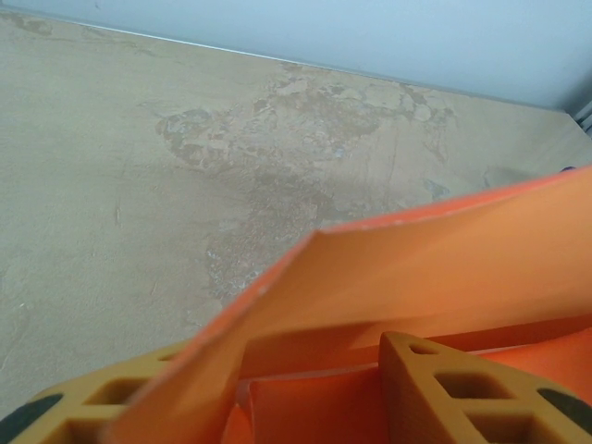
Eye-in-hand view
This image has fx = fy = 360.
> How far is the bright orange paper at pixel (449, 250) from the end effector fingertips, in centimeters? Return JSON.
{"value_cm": 4.6}
